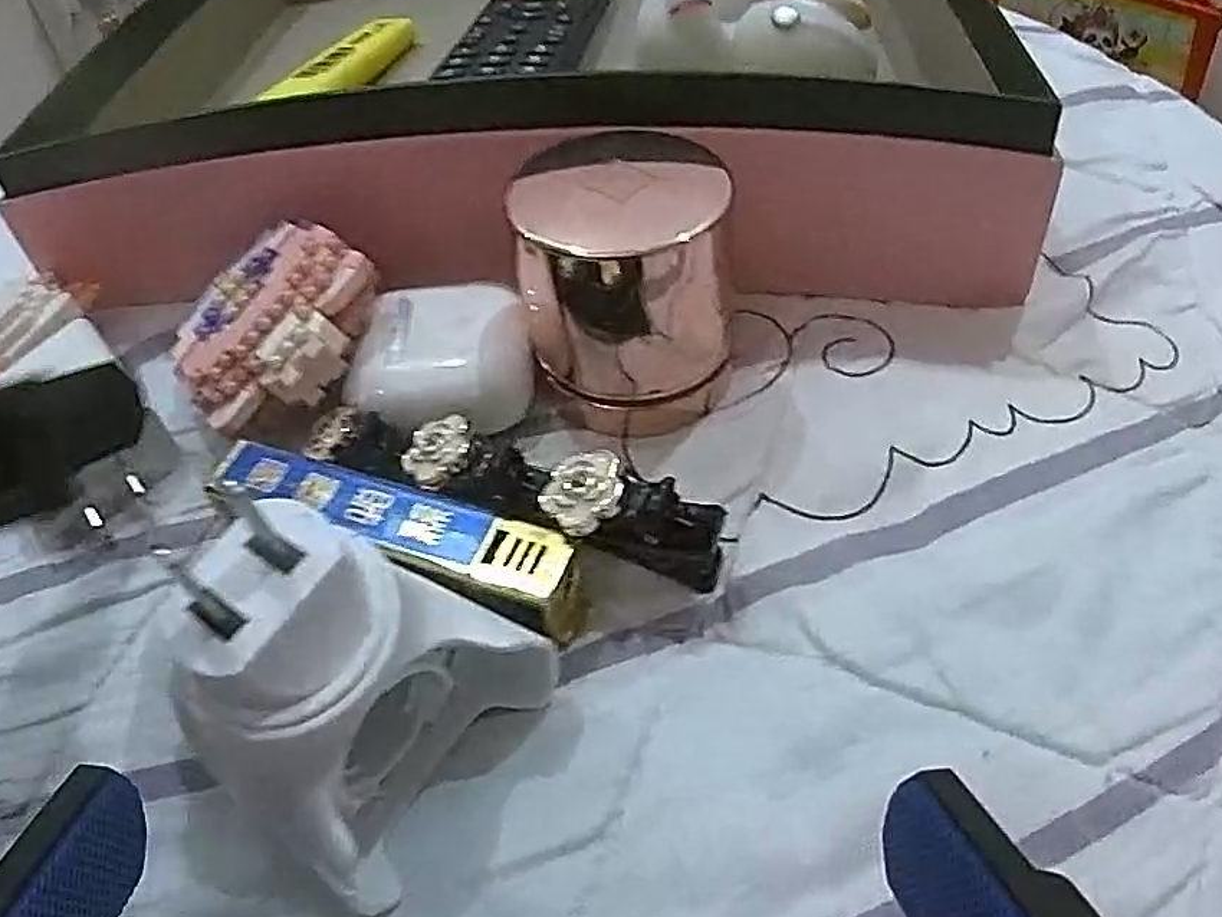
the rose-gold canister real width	0.042m
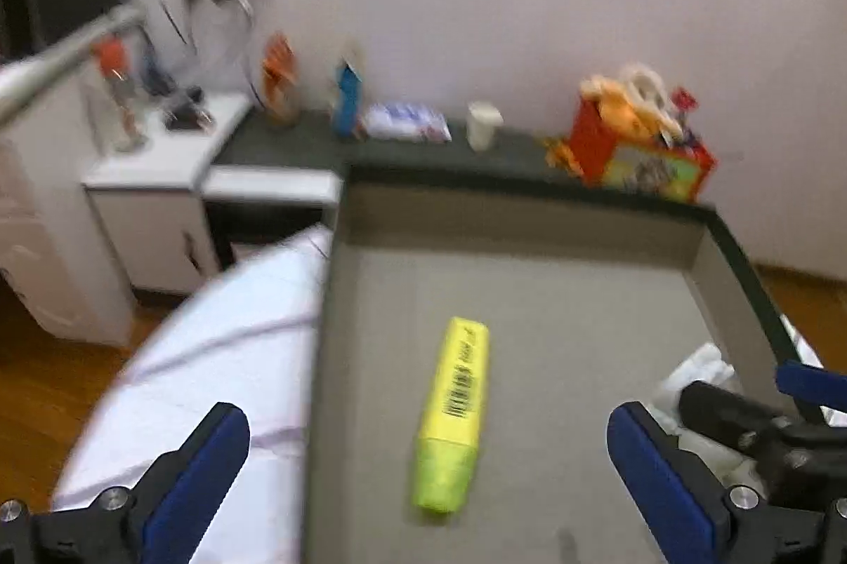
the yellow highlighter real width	0.027m
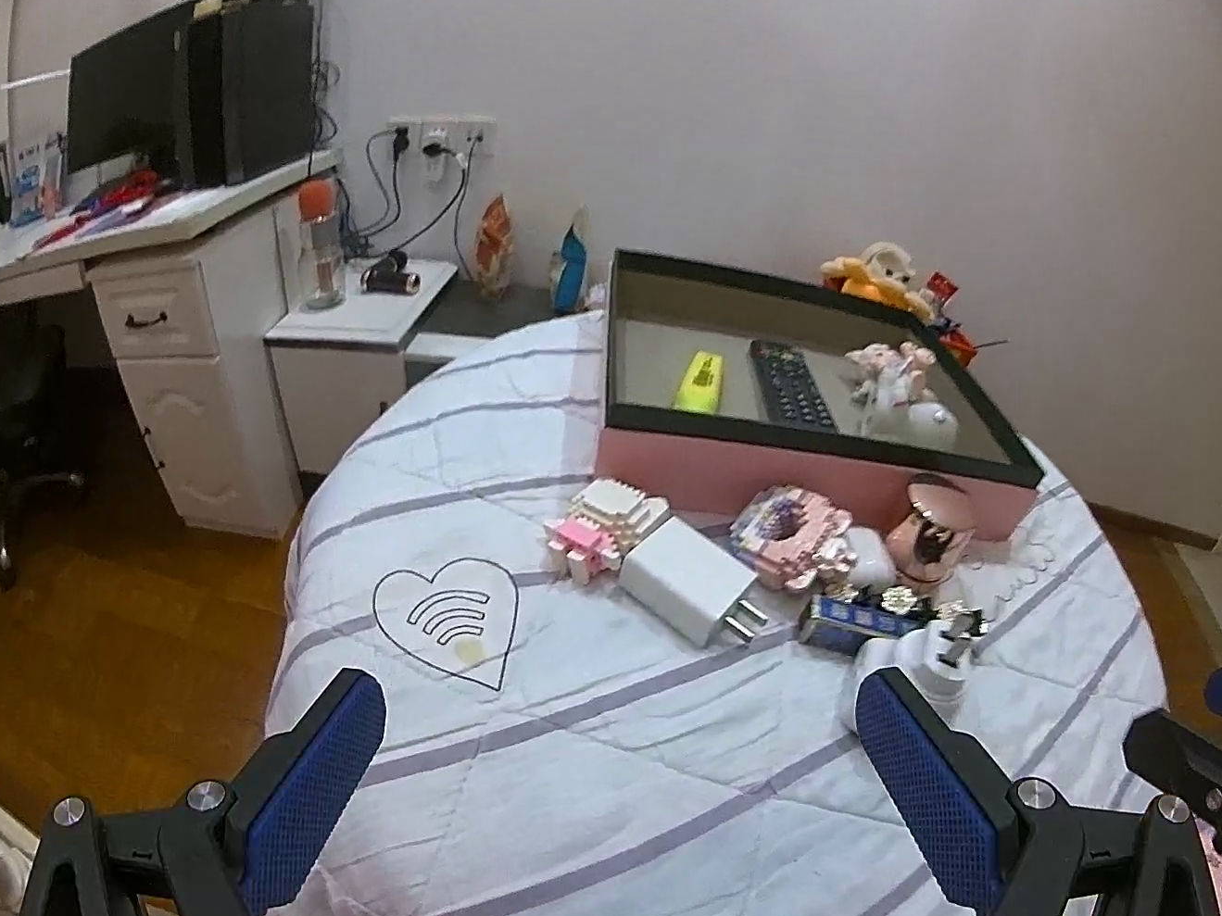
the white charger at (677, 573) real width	0.042m
